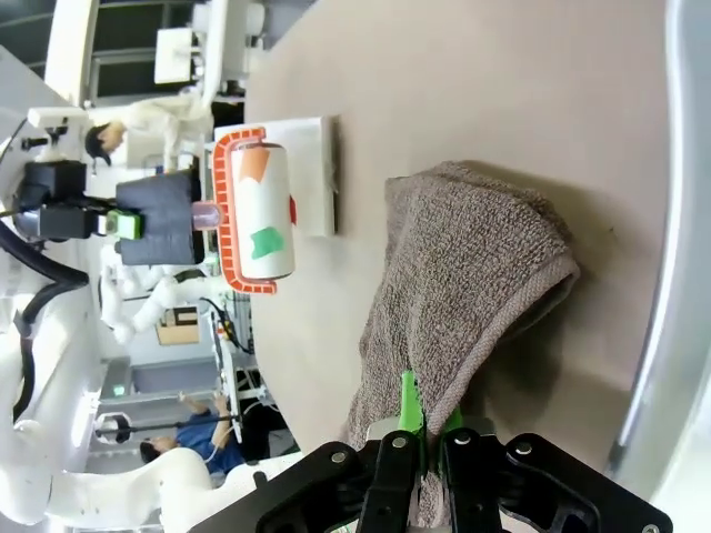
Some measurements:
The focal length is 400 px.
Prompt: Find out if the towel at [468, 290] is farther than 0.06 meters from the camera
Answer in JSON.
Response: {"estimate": true}

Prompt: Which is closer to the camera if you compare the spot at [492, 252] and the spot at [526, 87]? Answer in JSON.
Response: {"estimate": "spot at [492, 252]"}

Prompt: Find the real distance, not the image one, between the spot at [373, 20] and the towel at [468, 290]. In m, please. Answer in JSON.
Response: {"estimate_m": 0.23}

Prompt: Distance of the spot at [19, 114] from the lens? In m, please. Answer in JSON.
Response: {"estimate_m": 2.64}

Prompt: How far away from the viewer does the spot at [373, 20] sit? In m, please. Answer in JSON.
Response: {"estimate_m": 0.25}

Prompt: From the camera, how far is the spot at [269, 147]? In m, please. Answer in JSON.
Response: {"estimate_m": 0.29}

